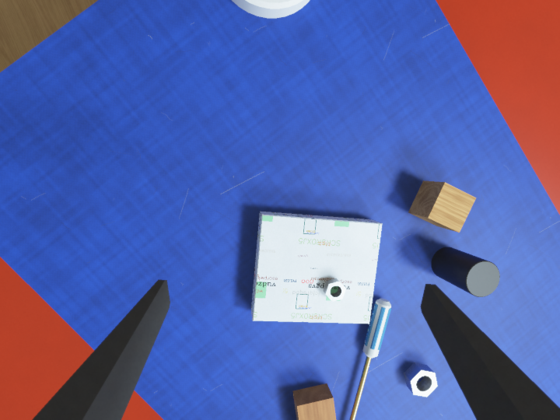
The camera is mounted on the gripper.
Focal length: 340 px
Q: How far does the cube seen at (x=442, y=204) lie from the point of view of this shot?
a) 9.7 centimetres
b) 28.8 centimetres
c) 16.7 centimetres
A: b) 28.8 centimetres
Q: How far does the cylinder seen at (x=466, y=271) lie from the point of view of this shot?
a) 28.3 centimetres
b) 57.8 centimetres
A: a) 28.3 centimetres
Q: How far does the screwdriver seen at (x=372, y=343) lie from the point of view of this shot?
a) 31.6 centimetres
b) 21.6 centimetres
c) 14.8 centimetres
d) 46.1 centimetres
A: a) 31.6 centimetres
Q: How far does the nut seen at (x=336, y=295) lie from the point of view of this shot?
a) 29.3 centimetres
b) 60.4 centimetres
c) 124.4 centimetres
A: a) 29.3 centimetres
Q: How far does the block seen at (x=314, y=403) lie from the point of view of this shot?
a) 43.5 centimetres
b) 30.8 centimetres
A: b) 30.8 centimetres
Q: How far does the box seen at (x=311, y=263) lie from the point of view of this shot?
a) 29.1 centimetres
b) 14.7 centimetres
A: a) 29.1 centimetres
